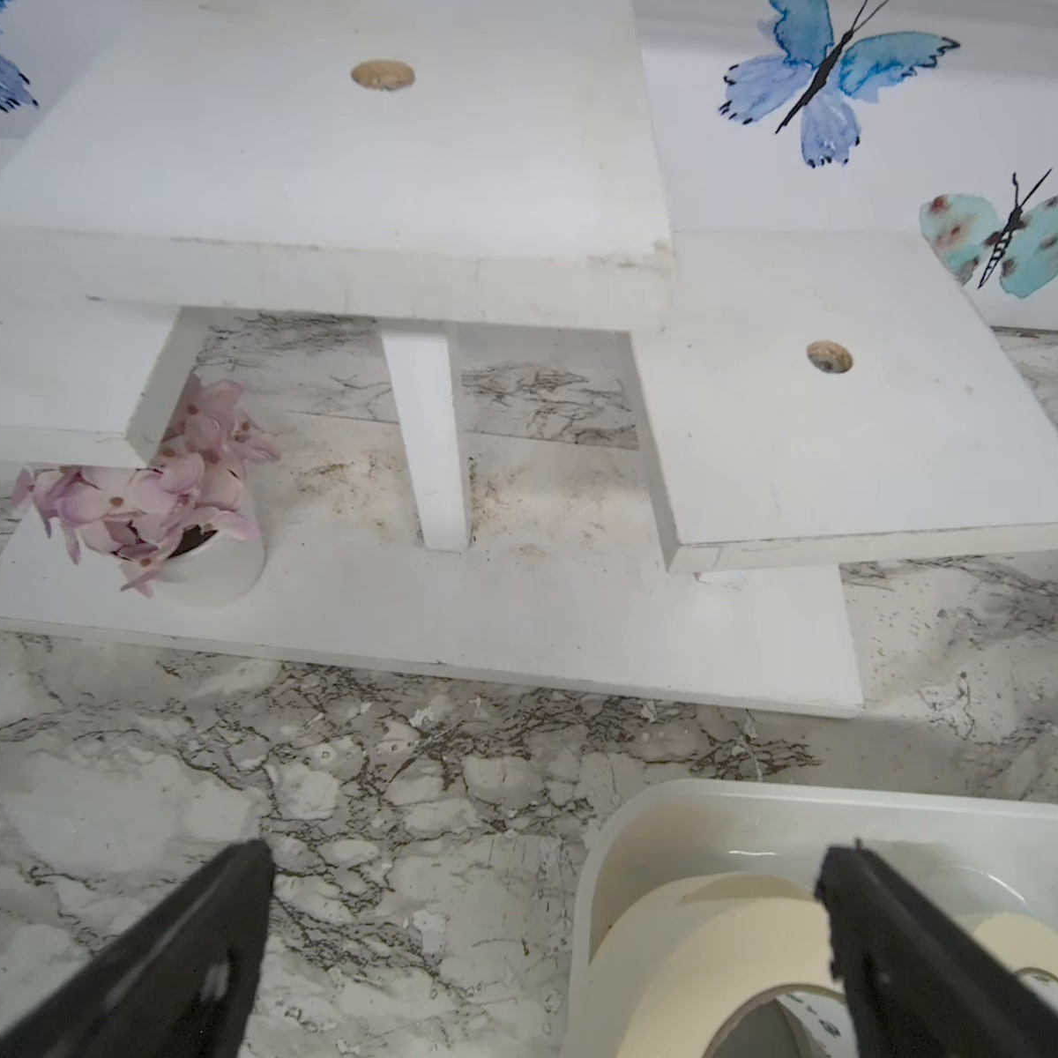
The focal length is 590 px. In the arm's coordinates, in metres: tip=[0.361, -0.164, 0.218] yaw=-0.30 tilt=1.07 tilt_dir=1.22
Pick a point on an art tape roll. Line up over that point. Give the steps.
Art tape roll: pixel (722, 942)
Spot straight below the gripper: (500, 936)
Error right in the picture: about 0.056 m
Error up in the picture: about -0.007 m
Picture right, in the arm's axes = (cos(yaw), sin(yaw)) = (cos(-0.30), sin(-0.30)) = (0.955, -0.296)
Picture up, in the arm's axes = (-sin(yaw), cos(yaw)) = (0.296, 0.955)
Move = error right * picture right + error up * picture up = 0.056 * (0.955, -0.296) + (-0.007) * (0.296, 0.955) = (0.051, -0.023) m
Target = tip + move = (0.361, -0.164) + (0.051, -0.023) = (0.412, -0.187) m
Length of the move = sqrt(0.051^2 + (-0.023)^2) = 0.056 m
Already lined up (within 0.02 m)? 0.056 >= 0.02, so no
